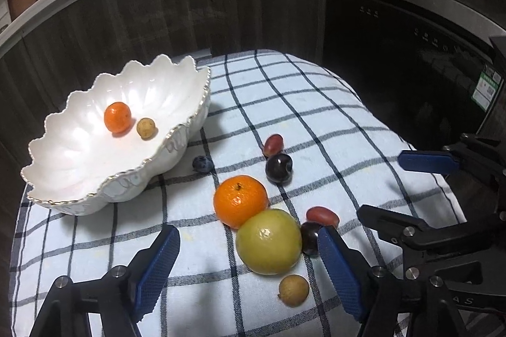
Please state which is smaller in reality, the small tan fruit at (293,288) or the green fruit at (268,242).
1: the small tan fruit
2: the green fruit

1

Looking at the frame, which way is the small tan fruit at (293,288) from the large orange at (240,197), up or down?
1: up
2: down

2

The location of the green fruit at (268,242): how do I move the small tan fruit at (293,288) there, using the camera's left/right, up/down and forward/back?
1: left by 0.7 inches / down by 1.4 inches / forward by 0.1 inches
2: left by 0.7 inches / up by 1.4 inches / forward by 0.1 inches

2

